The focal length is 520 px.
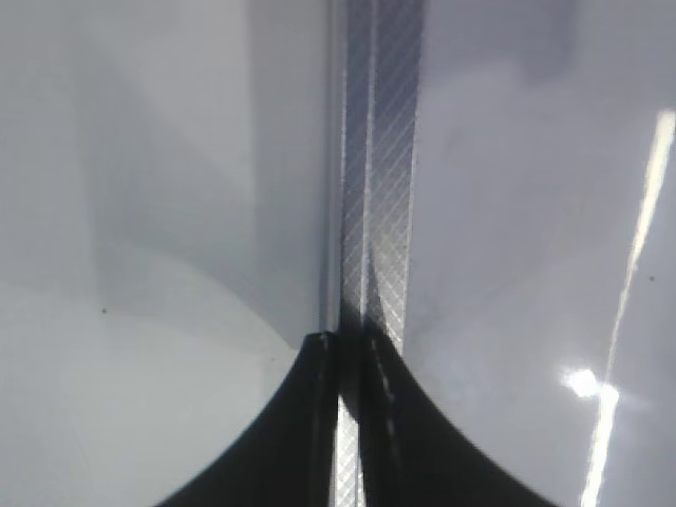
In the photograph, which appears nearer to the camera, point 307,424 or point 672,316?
point 307,424

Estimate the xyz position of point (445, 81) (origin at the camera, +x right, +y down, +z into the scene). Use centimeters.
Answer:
(2.3, -3.4, 11.4)

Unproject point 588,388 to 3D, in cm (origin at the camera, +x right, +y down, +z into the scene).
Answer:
(7.2, 4.4, 15.1)

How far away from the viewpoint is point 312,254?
0.408ft

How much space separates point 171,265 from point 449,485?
3.11 inches

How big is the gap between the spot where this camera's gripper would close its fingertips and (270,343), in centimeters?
2.4

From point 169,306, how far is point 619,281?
0.12 m

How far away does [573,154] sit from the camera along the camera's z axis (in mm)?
126

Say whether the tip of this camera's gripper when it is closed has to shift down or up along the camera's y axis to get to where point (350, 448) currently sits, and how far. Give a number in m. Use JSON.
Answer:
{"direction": "down", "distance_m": 0.021}

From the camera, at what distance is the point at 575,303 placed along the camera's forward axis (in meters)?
0.14

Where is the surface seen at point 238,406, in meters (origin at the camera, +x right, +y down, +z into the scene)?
(-0.026, 0.044, 0.135)

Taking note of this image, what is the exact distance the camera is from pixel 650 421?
0.16 metres

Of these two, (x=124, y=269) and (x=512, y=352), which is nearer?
(x=124, y=269)

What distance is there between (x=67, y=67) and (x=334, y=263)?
0.07 meters

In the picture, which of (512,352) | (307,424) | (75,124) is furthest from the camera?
(512,352)

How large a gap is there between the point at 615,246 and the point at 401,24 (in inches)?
3.17

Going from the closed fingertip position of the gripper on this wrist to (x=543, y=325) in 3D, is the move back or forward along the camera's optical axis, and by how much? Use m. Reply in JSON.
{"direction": "forward", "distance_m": 0.021}

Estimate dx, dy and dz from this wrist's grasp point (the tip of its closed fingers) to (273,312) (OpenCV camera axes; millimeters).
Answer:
(-19, -16, 8)

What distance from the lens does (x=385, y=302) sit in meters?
0.13

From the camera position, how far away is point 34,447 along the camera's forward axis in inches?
5.05

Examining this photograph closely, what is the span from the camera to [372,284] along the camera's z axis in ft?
0.41

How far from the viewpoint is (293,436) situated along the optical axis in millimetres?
77

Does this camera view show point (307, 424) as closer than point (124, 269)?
Yes

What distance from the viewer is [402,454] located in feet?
0.24

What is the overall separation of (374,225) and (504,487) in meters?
0.07

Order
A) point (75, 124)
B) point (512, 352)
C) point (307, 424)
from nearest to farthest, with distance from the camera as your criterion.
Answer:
1. point (307, 424)
2. point (75, 124)
3. point (512, 352)

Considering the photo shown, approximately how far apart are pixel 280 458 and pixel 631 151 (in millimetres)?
111
